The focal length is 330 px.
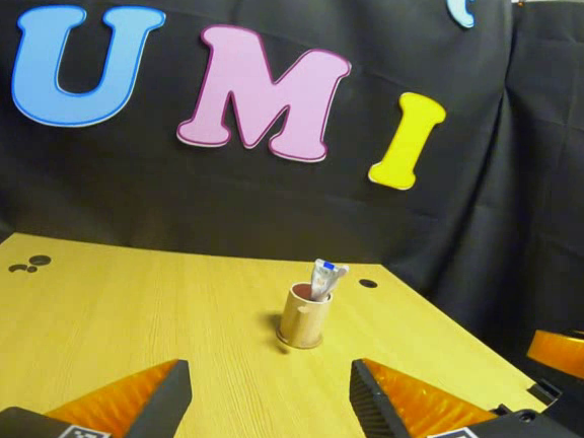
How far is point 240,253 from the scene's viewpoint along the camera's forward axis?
810 millimetres

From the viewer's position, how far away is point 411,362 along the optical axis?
0.49m

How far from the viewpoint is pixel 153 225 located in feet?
2.30

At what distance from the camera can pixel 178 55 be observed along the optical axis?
0.53 metres

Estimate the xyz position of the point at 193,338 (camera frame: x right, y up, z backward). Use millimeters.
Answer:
(-157, -217, -472)

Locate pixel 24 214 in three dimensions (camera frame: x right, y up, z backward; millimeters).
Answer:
(-618, 15, -567)

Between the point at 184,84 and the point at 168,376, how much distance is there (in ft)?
2.01

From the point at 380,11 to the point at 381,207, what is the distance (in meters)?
0.58

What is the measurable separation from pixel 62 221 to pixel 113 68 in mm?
407

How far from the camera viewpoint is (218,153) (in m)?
0.66

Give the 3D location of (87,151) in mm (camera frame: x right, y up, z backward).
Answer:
(-418, 160, -561)

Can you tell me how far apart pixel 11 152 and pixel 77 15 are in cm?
34.9

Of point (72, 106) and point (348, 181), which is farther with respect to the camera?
point (348, 181)

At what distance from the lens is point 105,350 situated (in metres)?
0.38

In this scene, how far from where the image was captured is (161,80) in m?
0.55

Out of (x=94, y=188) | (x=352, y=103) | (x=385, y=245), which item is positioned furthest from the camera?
(x=385, y=245)

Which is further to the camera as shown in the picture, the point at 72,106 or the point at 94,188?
the point at 94,188

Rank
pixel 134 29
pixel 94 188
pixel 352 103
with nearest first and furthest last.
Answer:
pixel 134 29 < pixel 94 188 < pixel 352 103

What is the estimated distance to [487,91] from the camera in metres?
0.77

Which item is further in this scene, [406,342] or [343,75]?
[343,75]

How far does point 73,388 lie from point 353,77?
0.83m

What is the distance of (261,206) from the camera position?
0.76 metres

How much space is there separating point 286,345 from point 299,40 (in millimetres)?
674
